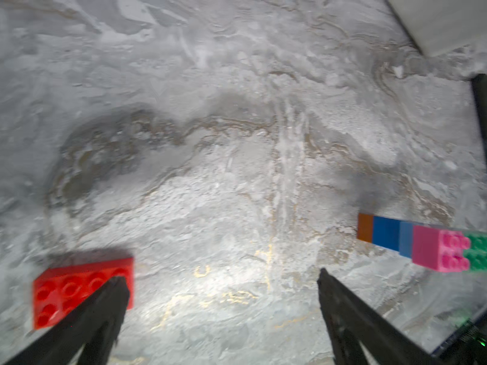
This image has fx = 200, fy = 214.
fingertip-to-blue block located at (387, 227) distance: 0.226 metres
